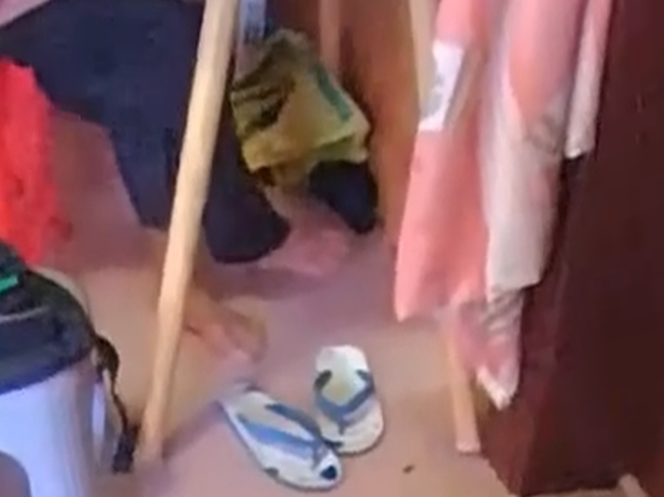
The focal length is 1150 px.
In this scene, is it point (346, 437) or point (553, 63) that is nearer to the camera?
point (553, 63)

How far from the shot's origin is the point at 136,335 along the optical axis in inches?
68.21

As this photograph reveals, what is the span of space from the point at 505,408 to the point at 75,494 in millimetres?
620

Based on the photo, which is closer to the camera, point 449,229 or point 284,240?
point 449,229

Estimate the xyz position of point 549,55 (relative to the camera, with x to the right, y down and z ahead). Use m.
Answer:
(0.232, -0.206, 1.244)

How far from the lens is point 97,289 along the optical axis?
175.0 centimetres

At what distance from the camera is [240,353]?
1812 millimetres

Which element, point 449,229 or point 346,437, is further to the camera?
point 346,437

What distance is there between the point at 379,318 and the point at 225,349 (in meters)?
0.248

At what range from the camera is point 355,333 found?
180.5 cm

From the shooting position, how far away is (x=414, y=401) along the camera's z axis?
172.9 cm

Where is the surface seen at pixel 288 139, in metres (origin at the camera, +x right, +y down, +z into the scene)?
(-0.088, -0.218, 2.292)

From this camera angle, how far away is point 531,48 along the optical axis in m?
1.237

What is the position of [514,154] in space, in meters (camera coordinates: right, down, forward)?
(0.197, -0.102, 1.256)

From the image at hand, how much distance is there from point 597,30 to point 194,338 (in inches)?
31.04

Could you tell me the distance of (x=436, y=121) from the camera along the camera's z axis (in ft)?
4.064

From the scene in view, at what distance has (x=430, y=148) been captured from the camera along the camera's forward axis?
1244mm

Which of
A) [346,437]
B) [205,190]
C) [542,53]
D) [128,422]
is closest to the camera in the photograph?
[542,53]

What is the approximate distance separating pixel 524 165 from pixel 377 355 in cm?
61.1

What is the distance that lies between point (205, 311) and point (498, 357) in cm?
55.5

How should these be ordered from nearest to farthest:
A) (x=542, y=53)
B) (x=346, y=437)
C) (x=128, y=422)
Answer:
(x=542, y=53)
(x=128, y=422)
(x=346, y=437)

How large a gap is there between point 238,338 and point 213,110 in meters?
0.362

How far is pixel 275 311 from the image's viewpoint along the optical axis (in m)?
1.820
